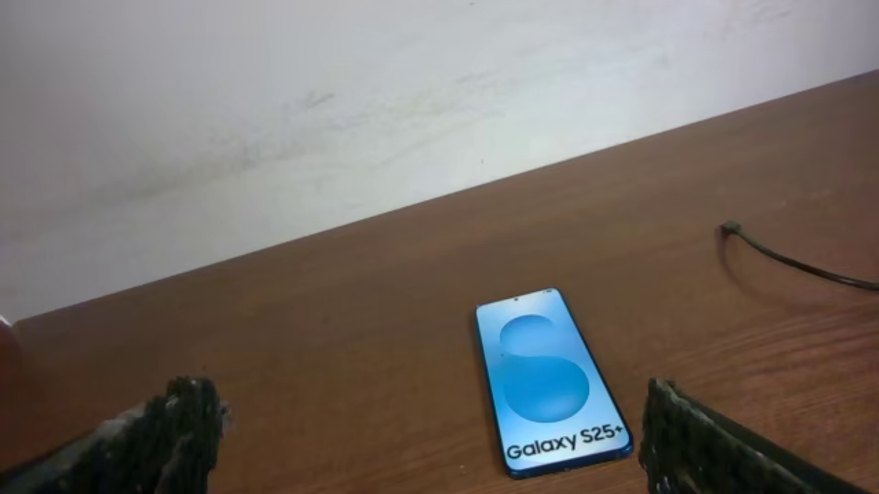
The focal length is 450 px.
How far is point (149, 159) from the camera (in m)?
0.560
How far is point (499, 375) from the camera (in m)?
0.318
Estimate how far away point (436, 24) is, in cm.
53.3
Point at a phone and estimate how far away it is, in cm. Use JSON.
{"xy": [563, 430], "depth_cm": 26.7}
